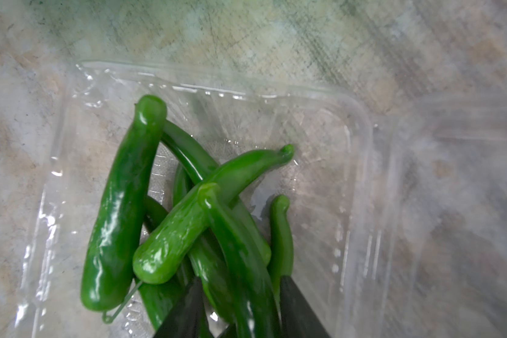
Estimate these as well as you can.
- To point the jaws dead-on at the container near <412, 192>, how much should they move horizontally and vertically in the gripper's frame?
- right by 110 millimetres, up by 20 millimetres
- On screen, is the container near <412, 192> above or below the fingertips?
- above
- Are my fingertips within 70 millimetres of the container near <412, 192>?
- no
